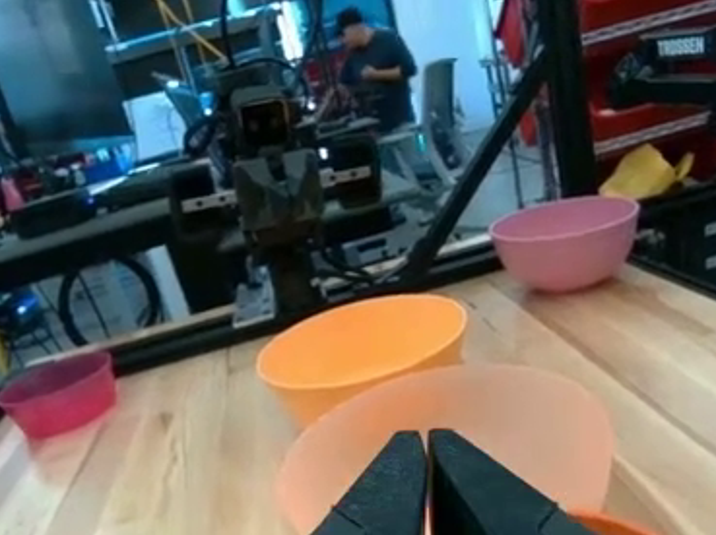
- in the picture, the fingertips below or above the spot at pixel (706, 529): above
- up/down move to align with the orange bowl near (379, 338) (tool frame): down 4.8 inches
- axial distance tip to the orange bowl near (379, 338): 17.0 inches
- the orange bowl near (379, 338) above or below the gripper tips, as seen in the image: above
